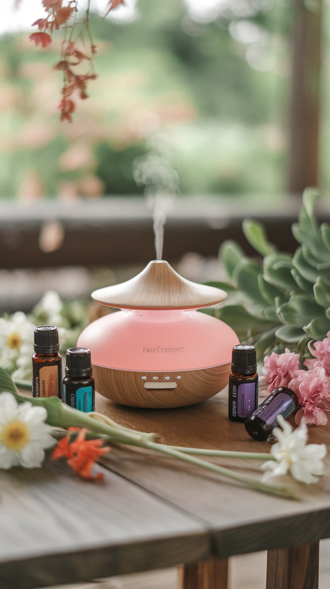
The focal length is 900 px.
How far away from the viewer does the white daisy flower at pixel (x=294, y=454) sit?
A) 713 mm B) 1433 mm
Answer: A) 713 mm
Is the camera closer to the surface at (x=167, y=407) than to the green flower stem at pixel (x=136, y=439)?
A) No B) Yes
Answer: A) No
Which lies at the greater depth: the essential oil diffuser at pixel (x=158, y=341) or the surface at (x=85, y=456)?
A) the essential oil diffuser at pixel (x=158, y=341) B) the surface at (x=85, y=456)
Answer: A) the essential oil diffuser at pixel (x=158, y=341)
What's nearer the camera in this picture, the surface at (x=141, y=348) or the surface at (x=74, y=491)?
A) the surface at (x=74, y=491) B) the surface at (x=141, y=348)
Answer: A) the surface at (x=74, y=491)
